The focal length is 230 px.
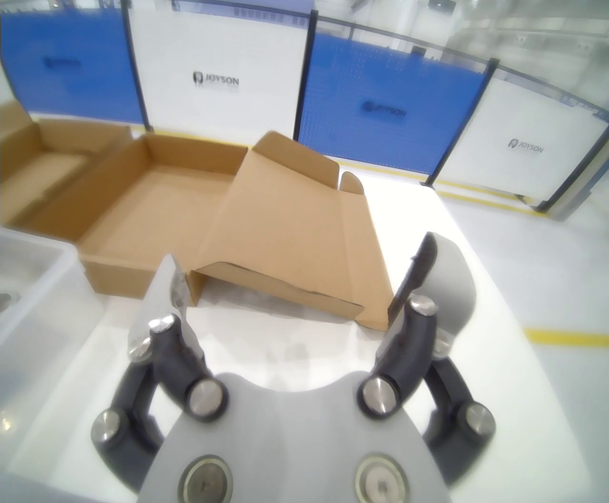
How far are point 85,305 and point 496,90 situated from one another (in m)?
2.991

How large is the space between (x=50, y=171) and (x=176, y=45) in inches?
83.15

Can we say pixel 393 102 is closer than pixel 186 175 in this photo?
No

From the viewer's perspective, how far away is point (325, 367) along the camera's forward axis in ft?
0.832

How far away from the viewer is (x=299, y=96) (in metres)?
2.019

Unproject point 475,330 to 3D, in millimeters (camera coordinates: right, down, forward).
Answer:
(260, 128, 313)

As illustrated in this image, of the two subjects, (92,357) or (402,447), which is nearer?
(402,447)

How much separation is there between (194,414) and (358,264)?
33.2cm

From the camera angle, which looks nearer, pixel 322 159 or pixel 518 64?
pixel 322 159

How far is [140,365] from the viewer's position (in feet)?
0.251

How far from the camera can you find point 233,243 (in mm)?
284

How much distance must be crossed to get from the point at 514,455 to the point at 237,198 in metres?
0.453

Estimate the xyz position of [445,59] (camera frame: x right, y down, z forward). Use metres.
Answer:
(1.257, -1.515, 1.774)

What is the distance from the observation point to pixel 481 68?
5.870 ft

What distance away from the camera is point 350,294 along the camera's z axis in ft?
1.031

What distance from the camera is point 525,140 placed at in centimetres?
216.2

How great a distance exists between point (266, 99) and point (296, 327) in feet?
7.477

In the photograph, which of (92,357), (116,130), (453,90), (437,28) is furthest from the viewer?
(453,90)

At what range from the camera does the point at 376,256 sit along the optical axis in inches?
15.19

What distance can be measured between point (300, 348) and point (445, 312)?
22.0 cm

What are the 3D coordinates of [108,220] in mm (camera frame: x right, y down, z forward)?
(-297, -34, 358)

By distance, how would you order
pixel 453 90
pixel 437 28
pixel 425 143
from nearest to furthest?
pixel 437 28
pixel 453 90
pixel 425 143

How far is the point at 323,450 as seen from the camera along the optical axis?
0.049 meters
